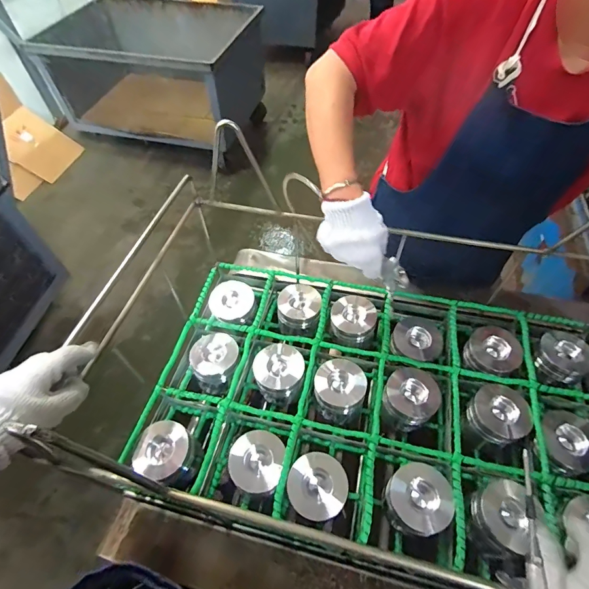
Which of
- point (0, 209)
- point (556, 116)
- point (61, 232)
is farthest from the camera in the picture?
point (61, 232)

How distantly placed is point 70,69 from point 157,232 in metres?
1.190

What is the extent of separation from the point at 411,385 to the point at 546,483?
236 mm

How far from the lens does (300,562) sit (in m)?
0.547

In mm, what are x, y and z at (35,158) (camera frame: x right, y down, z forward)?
(-1596, -839, 2235)

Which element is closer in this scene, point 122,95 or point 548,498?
point 548,498

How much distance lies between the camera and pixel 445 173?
0.620 metres

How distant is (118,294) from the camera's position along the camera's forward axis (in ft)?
5.450

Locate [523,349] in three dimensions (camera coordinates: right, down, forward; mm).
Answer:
(438, 104, 694)

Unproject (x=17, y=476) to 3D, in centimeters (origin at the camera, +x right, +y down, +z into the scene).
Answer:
(-98.6, 64.6, 129.2)

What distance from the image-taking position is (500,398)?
64.4 cm

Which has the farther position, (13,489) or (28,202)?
(28,202)

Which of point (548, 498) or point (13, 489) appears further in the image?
point (13, 489)

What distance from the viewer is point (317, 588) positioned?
1.741ft

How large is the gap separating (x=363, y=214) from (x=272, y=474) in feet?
1.389

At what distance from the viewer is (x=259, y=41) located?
2332 millimetres

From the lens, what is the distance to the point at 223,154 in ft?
6.968

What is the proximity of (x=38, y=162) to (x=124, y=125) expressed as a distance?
579 millimetres

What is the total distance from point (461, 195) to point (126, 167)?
2.183 m

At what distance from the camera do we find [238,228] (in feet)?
6.313

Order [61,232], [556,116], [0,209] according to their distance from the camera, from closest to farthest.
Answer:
1. [556,116]
2. [0,209]
3. [61,232]

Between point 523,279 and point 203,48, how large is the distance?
2.300 meters

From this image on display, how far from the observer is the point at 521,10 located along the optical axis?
493mm
